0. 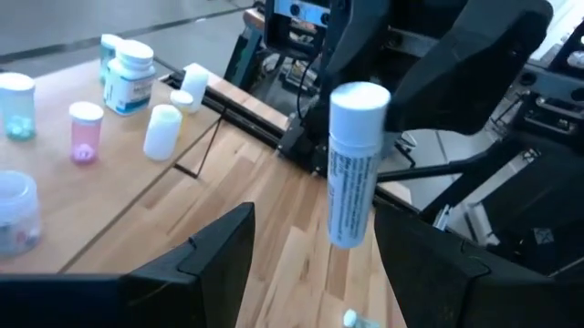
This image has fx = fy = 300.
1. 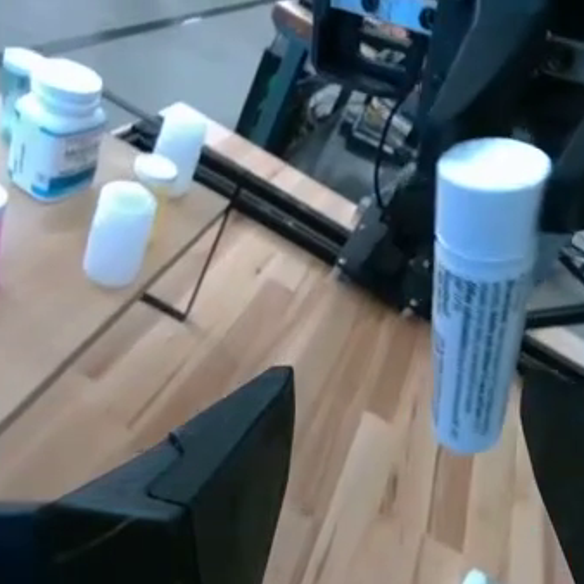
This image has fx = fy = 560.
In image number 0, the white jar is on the left.
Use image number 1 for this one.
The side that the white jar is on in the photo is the left.
